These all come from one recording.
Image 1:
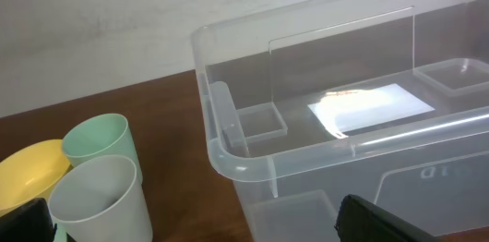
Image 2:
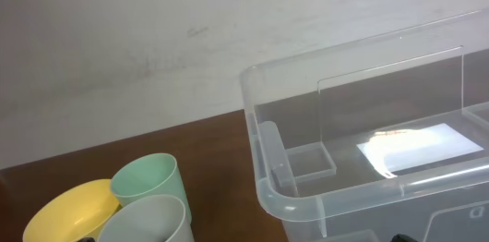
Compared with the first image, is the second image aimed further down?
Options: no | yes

no

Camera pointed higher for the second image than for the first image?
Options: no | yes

yes

